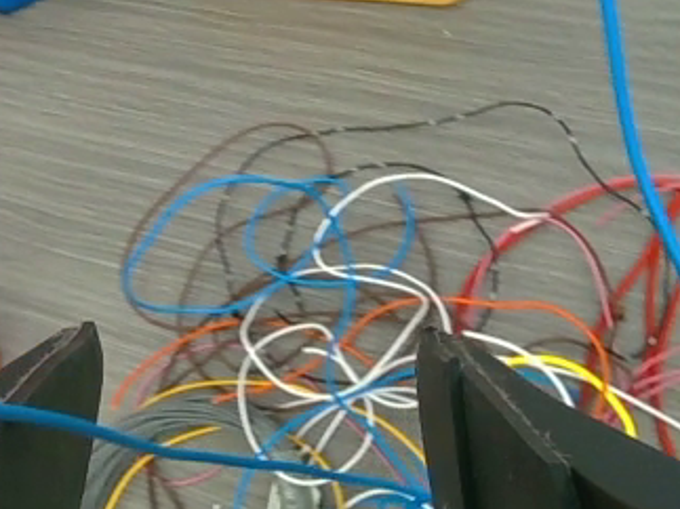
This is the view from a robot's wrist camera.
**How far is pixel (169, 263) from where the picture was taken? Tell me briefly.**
Estimated at 15.9 inches.

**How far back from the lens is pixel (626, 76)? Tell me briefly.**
15.6 inches.

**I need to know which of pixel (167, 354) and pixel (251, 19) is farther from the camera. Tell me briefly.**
The more distant is pixel (251, 19).

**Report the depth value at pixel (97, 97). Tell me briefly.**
That's 18.1 inches.

